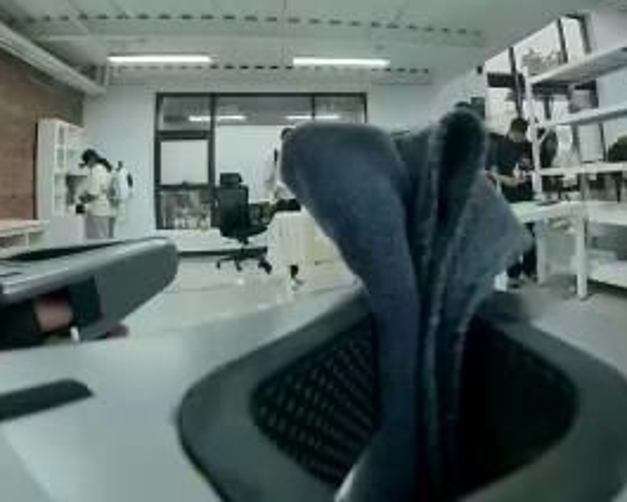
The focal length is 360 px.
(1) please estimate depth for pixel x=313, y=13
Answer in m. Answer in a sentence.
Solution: From where the picture was taken, pixel x=313, y=13 is about 3.26m away.
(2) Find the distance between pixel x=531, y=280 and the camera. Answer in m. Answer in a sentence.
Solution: The depth of pixel x=531, y=280 is 2.96m.
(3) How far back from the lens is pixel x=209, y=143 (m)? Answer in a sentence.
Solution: Seen from the camera, pixel x=209, y=143 lies at a depth of 5.36m.
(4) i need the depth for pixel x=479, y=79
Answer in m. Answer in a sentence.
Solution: Along the camera's viewing axis, pixel x=479, y=79 is 5.48m out.
